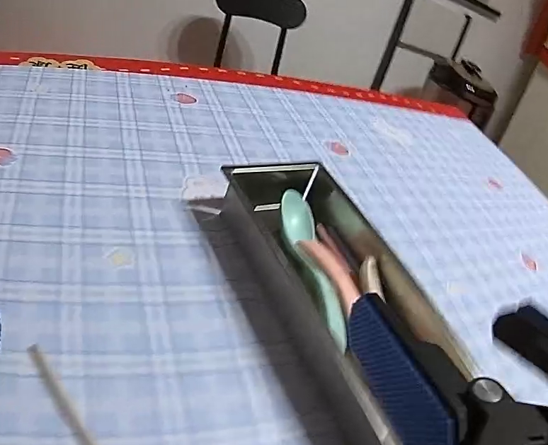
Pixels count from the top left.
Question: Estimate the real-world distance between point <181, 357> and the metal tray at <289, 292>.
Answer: About 7.7 centimeters.

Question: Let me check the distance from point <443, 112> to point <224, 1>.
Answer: About 64.9 centimeters.

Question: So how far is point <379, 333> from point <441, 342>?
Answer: About 20.0 centimeters.

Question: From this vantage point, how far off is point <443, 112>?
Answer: About 74.2 centimeters.

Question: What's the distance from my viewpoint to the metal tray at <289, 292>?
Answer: About 27.1 centimeters.

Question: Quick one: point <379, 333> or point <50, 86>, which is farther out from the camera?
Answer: Point <50, 86>.

